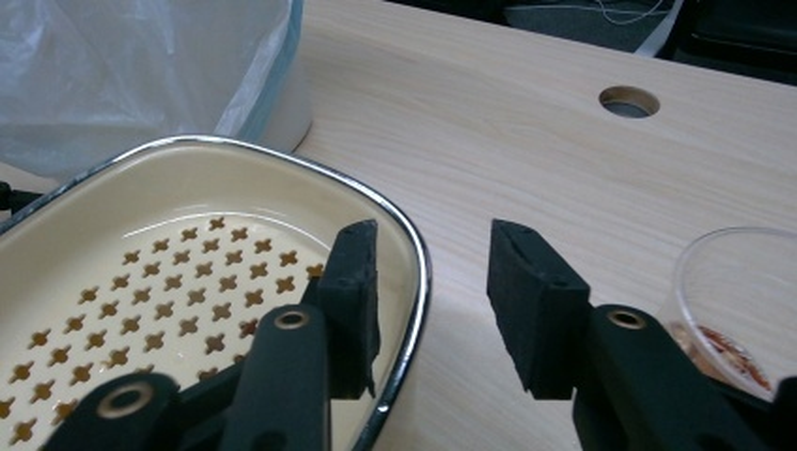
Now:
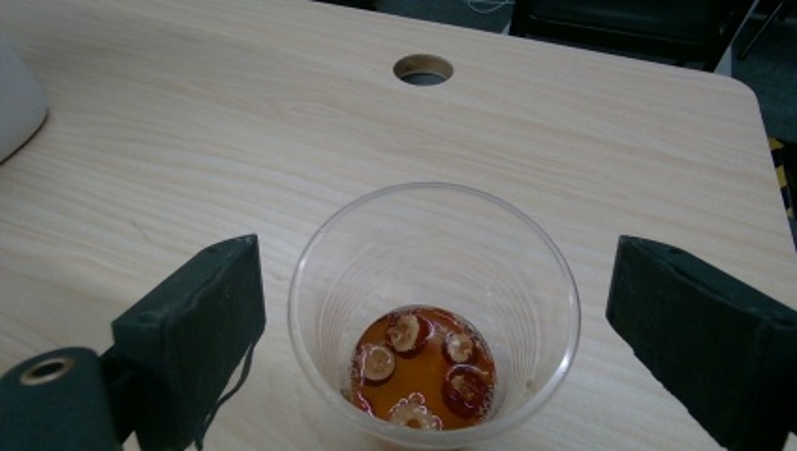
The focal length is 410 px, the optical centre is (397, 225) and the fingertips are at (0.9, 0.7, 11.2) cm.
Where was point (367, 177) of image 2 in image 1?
[591, 200]
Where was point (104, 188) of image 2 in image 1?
[370, 186]
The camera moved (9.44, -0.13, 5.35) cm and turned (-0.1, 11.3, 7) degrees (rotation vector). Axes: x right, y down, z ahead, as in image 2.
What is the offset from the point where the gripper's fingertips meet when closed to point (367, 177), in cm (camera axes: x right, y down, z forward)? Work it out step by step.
Same point in image 1: (591, 200)
Lens distortion: small
Corrected for the turn = (591, 200) rotated by (0.1, -11.3, -7) degrees = (495, 184)
Parallax in x = 495 − 367 = 128 px
Pixels from centre = 495 − 397 = 98 px
Depth = (focal length × move right − pixels from centre × move ahead) ÷ parallax = (410 × 9.44 − 98 × 5.35) ÷ 128 = (3870.4 − 524.3) ÷ 128 = 3346.1 ÷ 128 = 26.1 cm
Right of the camera = (x − centre x) × depth ÷ focal length = (367 − 397) × 26.1 ÷ 410 = -1.9 cm
Down from the camera = (y − centre y) × depth ÷ focal length = (177 − 225) × 26.1 ÷ 410 = -3.1 cm
From the fingertips = (right, down, depth) − fingertips = (-1.9, -3.1, 26.1) − (0.9, 0.7, 11.2) = (-2.8, -3.8, 14.9) cm
Would the fingertips close on that exact spot? no
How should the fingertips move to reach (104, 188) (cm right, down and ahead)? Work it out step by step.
Same point in image 1: (370, 186)
Lens distortion: small
Corrected for the turn = (370, 186) rotated by (0.1, -11.3, -7) degrees = (282, 193)
Parallax in x = 282 − 104 = 178 px
Pixels from centre = 282 − 397 = -115 px
Depth = (focal length × move right − pixels from centre × move ahead) ÷ parallax = (410 × 9.44 − (-115) × 5.35) ÷ 178 = (3870.4 − (-615.25)) ÷ 178 = 4485.65 ÷ 178 = 25.2 cm
Right of the camera ≈ -18.2 cm
Down from the camera ≈ -2.2 cm
From the fingertips = (right, down, depth) − fingertips = (-18.2, -2.2, 25.2) − (0.9, 0.7, 11.2) = (-19.1, -2.9, 14.0) cm
Would the fingertips close on that exact spot? no
